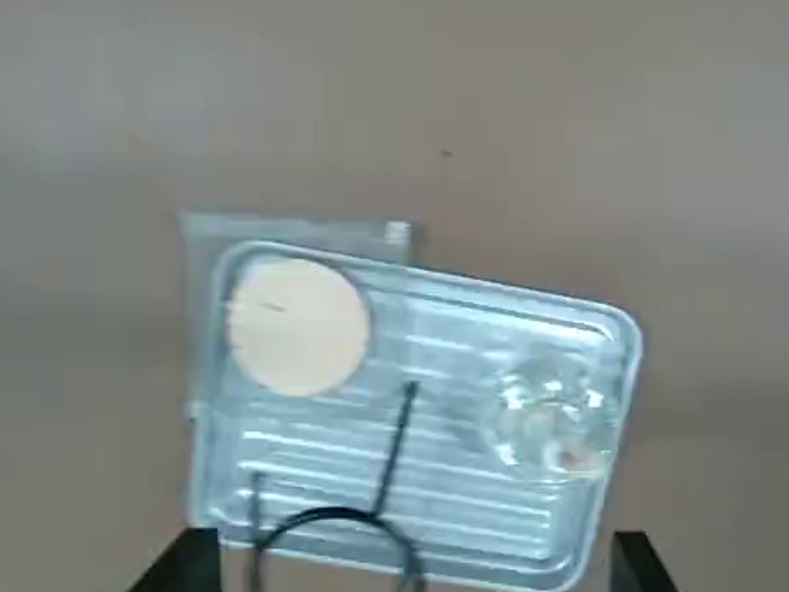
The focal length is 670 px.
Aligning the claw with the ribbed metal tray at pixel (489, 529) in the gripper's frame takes 26 mm right and 121 mm down.
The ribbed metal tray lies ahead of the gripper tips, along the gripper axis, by 275 mm.
